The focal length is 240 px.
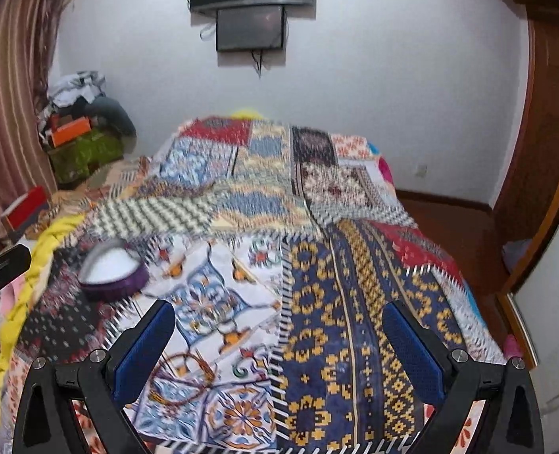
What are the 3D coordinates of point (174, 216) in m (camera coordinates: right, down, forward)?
(-0.168, -0.018, 0.369)

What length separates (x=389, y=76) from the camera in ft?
3.950

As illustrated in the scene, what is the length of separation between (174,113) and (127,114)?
403mm

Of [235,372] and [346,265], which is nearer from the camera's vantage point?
[235,372]

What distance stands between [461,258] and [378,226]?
1.324 m

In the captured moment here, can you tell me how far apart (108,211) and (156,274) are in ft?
0.679

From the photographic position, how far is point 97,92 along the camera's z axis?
3.741 feet

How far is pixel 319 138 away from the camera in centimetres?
80.2

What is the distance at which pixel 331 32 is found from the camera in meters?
1.084

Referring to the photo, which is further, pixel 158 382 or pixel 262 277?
pixel 262 277

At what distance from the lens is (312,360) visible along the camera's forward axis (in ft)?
0.573

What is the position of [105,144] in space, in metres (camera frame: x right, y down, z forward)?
(-1.219, -0.590, 1.337)

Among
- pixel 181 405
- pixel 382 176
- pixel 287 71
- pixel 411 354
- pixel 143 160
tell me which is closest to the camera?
pixel 411 354

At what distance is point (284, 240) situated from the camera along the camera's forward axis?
33.7cm

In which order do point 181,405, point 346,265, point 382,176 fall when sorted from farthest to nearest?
point 382,176 > point 346,265 > point 181,405

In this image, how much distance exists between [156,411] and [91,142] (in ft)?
5.558

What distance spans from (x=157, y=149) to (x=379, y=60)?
1.635 meters

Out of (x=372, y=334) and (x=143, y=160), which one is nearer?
(x=372, y=334)

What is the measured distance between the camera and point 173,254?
0.311m

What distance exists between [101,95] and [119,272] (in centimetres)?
169.4

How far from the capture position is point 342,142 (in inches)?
31.30

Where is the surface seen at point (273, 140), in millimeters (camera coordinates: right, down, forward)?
(-20, -288, 778)

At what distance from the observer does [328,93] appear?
133.0 centimetres
